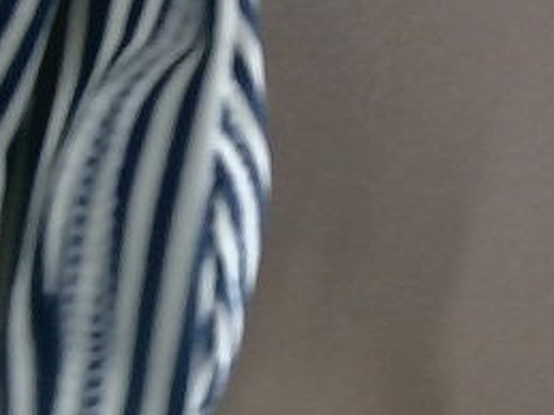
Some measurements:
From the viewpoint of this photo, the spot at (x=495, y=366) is 0.19 m away.
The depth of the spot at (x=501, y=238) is 0.18 m.
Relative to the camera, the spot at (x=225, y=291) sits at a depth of 0.14 m.
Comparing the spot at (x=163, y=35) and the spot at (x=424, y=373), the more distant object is the spot at (x=424, y=373).
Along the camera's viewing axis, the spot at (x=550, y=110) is 0.18 m out.
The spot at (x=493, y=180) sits 0.18 m from the camera.
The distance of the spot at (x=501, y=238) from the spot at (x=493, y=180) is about 0.01 m.
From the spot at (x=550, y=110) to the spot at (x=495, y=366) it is 0.05 m.
